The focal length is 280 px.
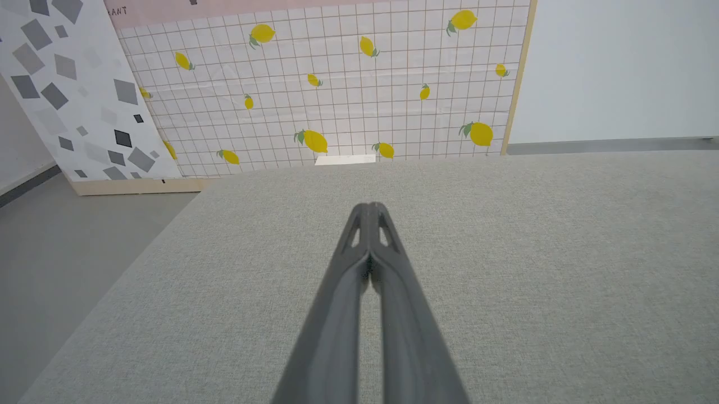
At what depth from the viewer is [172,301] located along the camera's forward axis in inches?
10.92

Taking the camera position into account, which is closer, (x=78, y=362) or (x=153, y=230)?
(x=78, y=362)

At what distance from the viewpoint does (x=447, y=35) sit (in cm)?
79.6

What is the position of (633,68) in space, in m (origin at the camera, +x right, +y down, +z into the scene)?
(1.027, -0.456, 0.975)

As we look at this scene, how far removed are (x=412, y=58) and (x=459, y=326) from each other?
80.3cm

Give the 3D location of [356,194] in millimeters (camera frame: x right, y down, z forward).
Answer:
(-4, 5, 399)

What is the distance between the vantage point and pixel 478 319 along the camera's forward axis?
229mm

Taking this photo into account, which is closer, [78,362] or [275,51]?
[78,362]

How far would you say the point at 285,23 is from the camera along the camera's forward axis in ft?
2.603

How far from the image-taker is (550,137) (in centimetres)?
113.3

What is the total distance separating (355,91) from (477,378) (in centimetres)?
84.3

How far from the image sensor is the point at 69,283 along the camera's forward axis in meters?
0.799

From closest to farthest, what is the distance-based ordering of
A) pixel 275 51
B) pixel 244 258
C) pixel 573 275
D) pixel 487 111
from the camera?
pixel 573 275
pixel 244 258
pixel 275 51
pixel 487 111

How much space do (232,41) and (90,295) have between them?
33.89 inches

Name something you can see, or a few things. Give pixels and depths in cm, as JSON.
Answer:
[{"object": "grey-flecked panel", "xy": [68, 84], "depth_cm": 90.8}]

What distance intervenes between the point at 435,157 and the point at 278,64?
619 mm

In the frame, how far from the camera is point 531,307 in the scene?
233 mm

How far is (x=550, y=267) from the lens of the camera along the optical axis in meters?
0.263
